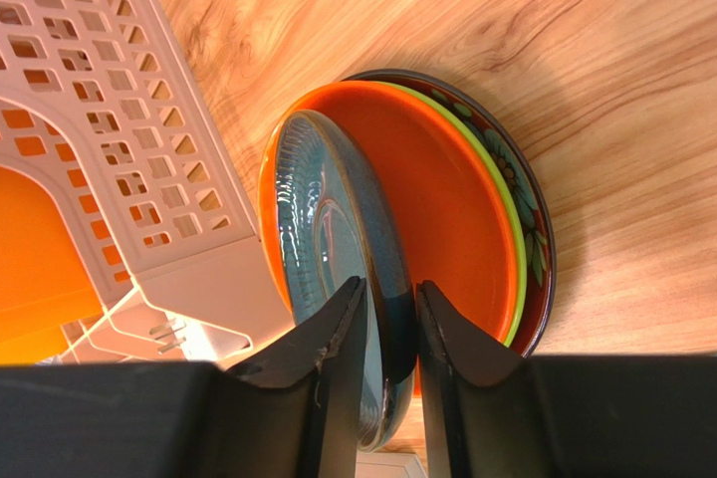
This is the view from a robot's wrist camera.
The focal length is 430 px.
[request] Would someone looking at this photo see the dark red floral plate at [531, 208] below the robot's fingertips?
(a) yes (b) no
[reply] b
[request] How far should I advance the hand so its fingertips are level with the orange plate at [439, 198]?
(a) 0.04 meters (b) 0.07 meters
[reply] a
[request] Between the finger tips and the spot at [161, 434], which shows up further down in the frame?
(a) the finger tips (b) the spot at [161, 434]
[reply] b
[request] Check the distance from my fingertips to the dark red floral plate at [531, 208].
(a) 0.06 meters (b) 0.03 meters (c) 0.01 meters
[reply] a
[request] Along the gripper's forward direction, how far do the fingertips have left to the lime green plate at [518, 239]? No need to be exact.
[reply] 0.01 meters.
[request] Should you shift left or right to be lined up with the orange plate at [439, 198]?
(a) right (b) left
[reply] a
